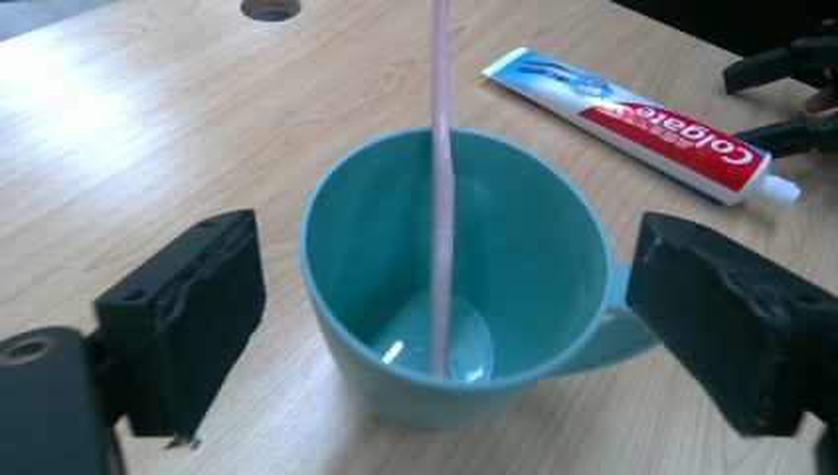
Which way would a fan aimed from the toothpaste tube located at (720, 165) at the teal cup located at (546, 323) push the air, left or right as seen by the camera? left
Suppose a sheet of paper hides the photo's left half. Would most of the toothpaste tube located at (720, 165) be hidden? no
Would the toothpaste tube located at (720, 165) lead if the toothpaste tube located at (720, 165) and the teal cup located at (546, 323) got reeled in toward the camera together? no
